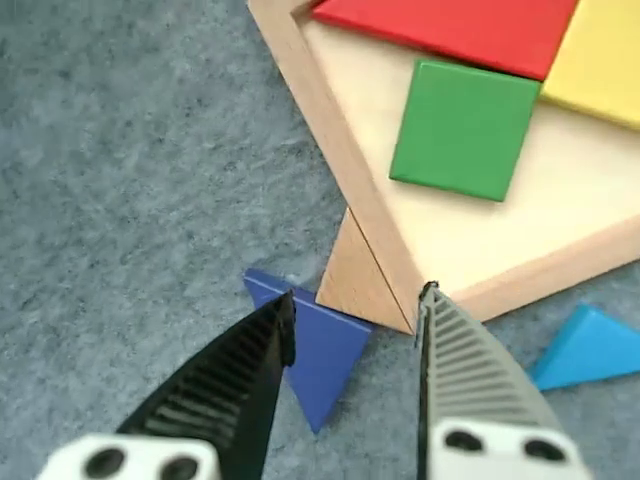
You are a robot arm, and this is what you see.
> What is the distance between the surface at x=276, y=438 and the surface at x=494, y=149, measured point to point? Tell me briefly.
The distance is about 130 mm.
> Which of these is closer to the viewer: the surface at x=276, y=438 or the surface at x=209, y=134? Tell me briefly.
The surface at x=209, y=134 is nearer the lens.
> Please determine how far apart the surface at x=469, y=110 and the surface at x=209, y=134 are. Tell me briefly.
Close to 82 mm.
> please estimate depth for the surface at x=494, y=149
Tell me briefly.
The surface at x=494, y=149 sits about 131 mm away.
